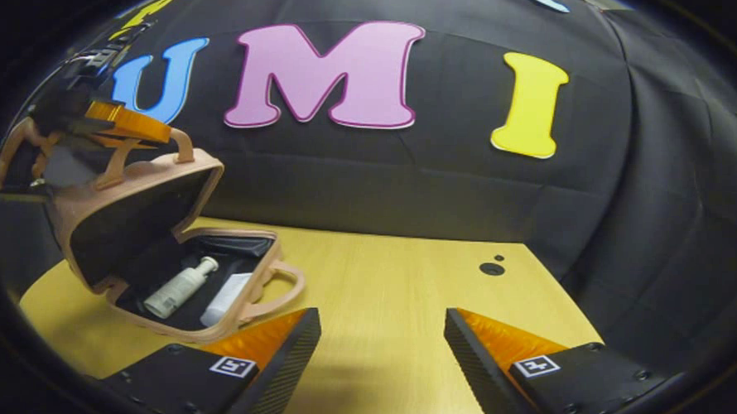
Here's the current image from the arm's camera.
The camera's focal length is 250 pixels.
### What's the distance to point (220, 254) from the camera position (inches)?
16.9 inches

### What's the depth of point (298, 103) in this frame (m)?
0.421 meters

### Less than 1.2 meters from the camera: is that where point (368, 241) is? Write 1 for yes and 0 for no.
1

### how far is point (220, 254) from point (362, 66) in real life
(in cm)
48.6 centimeters

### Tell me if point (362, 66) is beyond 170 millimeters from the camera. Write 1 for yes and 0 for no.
1

